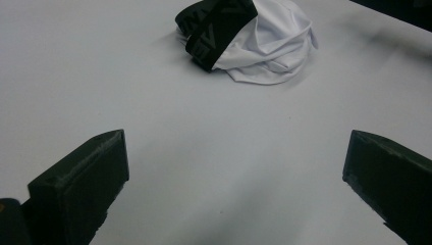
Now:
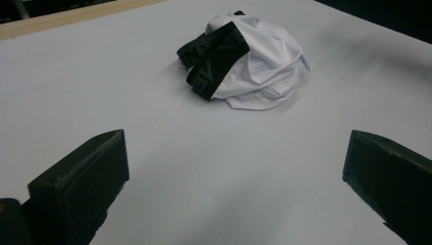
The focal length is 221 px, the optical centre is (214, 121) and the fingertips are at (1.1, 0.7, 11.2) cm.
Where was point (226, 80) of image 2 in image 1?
[230, 48]
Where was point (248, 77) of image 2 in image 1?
[253, 46]
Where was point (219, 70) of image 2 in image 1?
[223, 37]
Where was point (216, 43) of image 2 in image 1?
[220, 6]
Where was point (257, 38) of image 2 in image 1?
[265, 5]
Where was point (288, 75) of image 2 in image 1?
[297, 47]
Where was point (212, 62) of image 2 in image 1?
[215, 27]
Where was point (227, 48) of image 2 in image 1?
[233, 12]
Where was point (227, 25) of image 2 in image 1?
out of view
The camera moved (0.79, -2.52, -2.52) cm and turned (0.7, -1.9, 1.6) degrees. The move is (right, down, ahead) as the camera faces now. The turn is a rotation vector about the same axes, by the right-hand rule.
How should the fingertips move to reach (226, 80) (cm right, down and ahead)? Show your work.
Same point in image 1: (230, 48)
Lens distortion: small
With the camera's turn undone = (230, 48) rotated by (-0.7, 1.9, -1.6) degrees = (235, 50)
Parallax in y = 50 - 80 = -30 px
Pixels from centre = 50 - 121 = -71 px
Depth = (focal length * move down - pixels from centre * move ahead) / parallax = (221 * (-2.52) - (-71) * (-2.52)) / (-30) = (-556.92 - 178.92) / (-30) = -735.84 / (-30) = 24.5 cm
Right of the camera = (x - centre x) * depth / focal length = (226 - 214) * 24.5 / 221 = 1.3 cm
Down from the camera = (y - centre y) * depth / focal length = (80 - 121) * 24.5 / 221 = -4.5 cm
Offset = (right, down, depth) - fingertips = (1.3, -4.5, 24.5) - (1.1, 0.7, 11.2) = (0.2, -5.2, 13.3) cm
Would the fingertips close on that exact spot? no
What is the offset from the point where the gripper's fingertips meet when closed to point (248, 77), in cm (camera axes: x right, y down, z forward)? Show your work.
Same point in image 1: (253, 46)
Lens distortion: small
With the camera's turn undone = (253, 46) rotated by (-0.7, 1.9, -1.6) degrees = (258, 47)
Parallax in y = 47 - 77 = -30 px
Pixels from centre = 47 - 121 = -74 px
Depth = (focal length * move down - pixels from centre * move ahead) / parallax = (221 * (-2.52) - (-74) * (-2.52)) / (-30) = (-556.92 - 186.48) / (-30) = -743.4 / (-30) = 24.8 cm
Right of the camera = (x - centre x) * depth / focal length = (248 - 214) * 24.8 / 221 = 3.8 cm
Down from the camera = (y - centre y) * depth / focal length = (77 - 121) * 24.8 / 221 = -4.9 cm
Offset = (right, down, depth) - fingertips = (3.8, -4.9, 24.8) - (1.1, 0.7, 11.2) = (2.7, -5.6, 13.6) cm
Would the fingertips close on that exact spot? no
